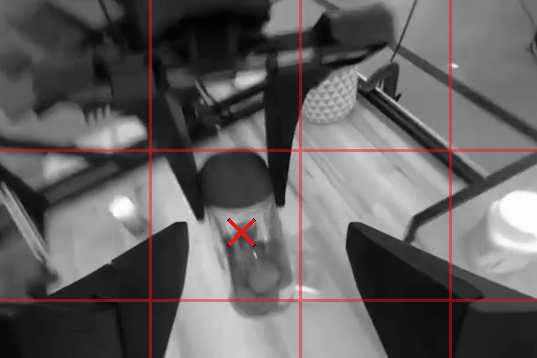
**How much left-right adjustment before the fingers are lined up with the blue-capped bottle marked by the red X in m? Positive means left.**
0.010

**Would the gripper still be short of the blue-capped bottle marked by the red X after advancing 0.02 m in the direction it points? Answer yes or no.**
yes

